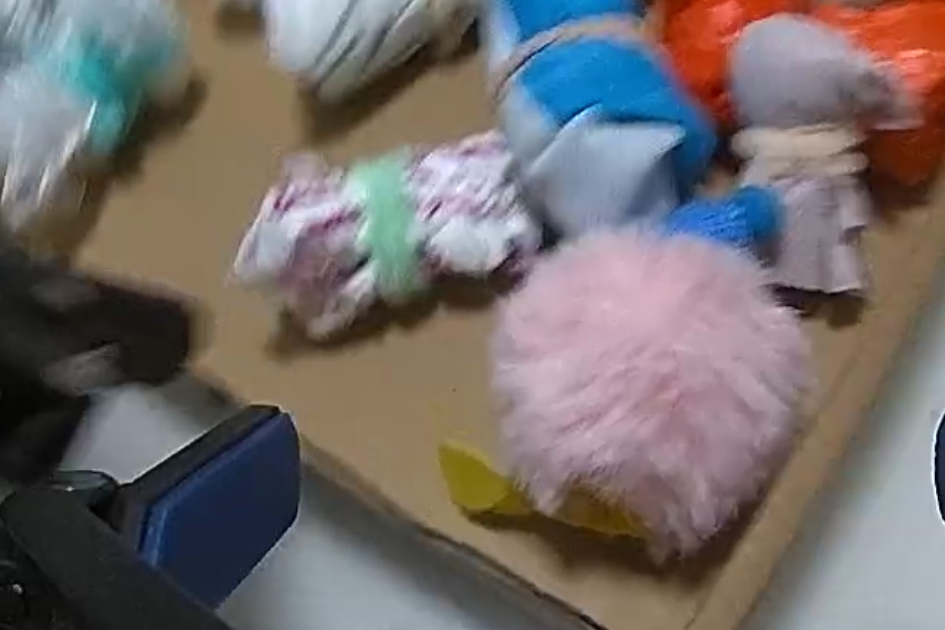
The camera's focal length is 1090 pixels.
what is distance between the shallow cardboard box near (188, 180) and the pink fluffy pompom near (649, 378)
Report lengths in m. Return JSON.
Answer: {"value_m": 0.142}
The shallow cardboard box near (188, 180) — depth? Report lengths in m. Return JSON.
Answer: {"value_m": 0.262}
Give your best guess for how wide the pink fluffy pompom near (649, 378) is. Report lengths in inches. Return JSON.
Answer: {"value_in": 2.3}
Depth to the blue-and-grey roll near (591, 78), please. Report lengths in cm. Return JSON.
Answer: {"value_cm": 22.3}
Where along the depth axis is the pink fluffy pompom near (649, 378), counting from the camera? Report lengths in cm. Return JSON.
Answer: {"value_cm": 18.7}
